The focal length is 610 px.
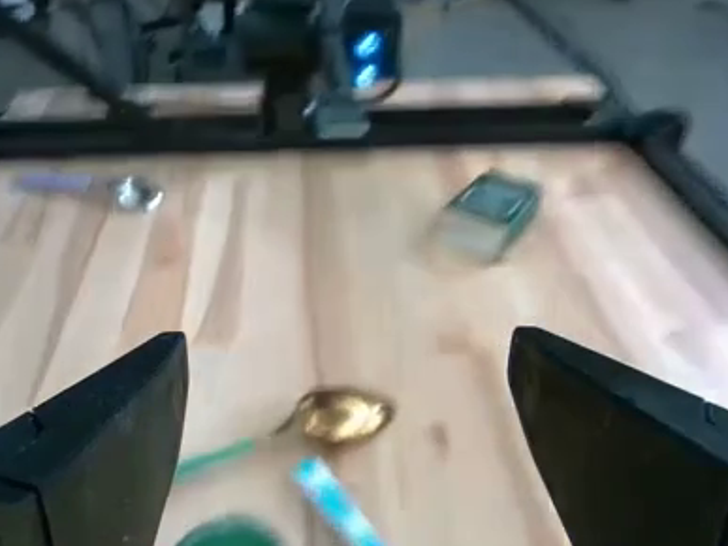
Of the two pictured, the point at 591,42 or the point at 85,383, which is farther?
the point at 591,42

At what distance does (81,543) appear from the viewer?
0.066 metres

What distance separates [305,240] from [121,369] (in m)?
0.449

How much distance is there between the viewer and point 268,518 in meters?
0.333

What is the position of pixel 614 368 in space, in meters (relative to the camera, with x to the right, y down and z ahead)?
(0.037, 0.014, 0.094)

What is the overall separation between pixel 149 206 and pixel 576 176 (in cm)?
42.3

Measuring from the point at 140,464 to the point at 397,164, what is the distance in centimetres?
58.2

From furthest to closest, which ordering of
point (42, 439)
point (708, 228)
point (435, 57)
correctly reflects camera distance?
point (435, 57) > point (708, 228) > point (42, 439)

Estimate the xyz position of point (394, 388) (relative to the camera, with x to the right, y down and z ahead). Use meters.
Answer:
(0.019, 0.076, 0.410)

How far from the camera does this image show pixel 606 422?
0.089 m

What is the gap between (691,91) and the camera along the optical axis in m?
3.021

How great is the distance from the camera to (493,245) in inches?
20.24

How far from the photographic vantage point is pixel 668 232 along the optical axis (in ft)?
1.851

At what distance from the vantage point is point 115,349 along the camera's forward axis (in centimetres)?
42.2

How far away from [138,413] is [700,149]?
9.466ft

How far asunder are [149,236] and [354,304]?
19.9 cm

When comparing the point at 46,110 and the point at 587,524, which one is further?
the point at 46,110

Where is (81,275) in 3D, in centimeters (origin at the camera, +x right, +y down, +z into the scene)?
(-23.2, 0.2, 48.2)

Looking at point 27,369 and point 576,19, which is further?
point 576,19

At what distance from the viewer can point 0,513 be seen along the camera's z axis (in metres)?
0.051

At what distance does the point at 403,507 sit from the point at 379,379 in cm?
9.2

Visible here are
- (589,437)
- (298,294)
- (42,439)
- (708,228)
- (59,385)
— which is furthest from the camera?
(708,228)

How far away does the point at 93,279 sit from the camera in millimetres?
479
